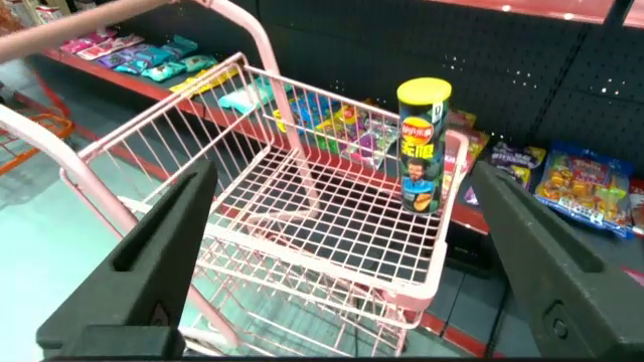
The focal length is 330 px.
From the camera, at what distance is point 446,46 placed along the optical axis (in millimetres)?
785

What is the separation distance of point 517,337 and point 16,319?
1.618m

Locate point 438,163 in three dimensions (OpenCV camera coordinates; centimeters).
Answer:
(16.8, -3.5, 47.3)

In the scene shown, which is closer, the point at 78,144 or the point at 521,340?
the point at 521,340

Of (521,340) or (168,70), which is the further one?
(168,70)

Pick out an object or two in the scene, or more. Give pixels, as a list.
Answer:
- cart (161,114)

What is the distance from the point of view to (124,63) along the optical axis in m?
1.226

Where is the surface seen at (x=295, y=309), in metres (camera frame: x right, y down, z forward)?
(-0.085, 0.379, 1.012)

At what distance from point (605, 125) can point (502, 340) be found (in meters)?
0.593

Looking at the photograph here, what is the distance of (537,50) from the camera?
0.695 metres

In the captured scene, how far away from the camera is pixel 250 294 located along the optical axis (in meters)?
1.051

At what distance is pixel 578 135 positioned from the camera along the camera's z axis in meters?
0.752

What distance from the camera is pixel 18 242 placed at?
138.4 cm

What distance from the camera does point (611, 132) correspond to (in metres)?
0.718

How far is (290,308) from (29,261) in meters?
1.140

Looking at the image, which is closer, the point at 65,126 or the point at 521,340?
the point at 521,340

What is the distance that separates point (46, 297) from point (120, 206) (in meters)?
1.201

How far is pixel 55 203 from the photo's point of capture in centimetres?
152.3
